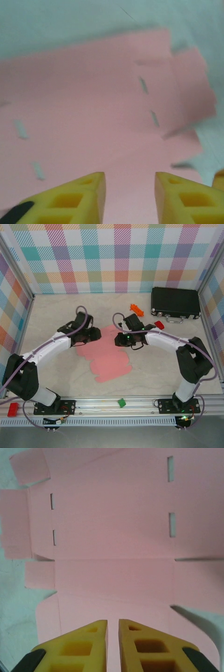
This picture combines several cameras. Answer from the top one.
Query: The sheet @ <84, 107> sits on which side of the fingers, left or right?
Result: left
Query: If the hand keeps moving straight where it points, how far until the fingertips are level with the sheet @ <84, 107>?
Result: 119mm
